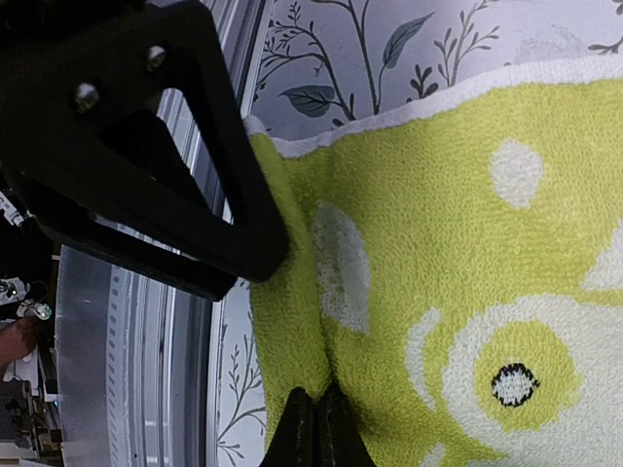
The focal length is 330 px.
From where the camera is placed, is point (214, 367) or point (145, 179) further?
point (214, 367)

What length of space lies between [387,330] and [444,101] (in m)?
0.07

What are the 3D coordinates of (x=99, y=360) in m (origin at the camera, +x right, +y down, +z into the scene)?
(-0.204, 0.124, 0.256)

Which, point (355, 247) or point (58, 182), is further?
point (355, 247)

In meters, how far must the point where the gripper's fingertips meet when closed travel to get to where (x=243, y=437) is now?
0.06

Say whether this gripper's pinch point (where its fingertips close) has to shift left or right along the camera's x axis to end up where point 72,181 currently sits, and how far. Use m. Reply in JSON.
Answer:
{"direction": "left", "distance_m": 0.051}

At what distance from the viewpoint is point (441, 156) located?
8.2 centimetres

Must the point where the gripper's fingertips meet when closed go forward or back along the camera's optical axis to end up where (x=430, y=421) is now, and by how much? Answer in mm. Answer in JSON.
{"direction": "back", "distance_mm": 23}

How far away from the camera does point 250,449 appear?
11.8 cm

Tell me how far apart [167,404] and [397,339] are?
0.510 feet

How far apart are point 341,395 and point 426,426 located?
0.03 meters

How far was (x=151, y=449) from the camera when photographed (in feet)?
0.57

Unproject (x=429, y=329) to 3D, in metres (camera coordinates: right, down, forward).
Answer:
(0.028, 0.024, 0.075)

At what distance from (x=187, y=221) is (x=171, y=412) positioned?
0.15 metres

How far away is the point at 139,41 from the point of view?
0.06m

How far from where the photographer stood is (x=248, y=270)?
0.08 m

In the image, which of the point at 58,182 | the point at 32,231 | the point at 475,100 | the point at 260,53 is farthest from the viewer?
the point at 32,231

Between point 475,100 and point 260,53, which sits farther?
point 260,53

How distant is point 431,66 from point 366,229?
5.9 cm

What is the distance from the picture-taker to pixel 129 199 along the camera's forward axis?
63mm

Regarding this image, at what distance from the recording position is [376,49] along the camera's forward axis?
112mm

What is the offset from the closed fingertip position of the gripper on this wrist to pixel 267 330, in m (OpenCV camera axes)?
(-0.016, -0.021, 0.007)

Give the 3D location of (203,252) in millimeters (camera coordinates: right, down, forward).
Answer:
(-25, 5, 75)

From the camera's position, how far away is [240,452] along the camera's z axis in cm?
12.1

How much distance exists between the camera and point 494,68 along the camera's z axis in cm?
8.2

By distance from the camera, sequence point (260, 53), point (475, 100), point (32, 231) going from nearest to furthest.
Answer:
1. point (475, 100)
2. point (260, 53)
3. point (32, 231)

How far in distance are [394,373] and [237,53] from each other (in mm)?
192
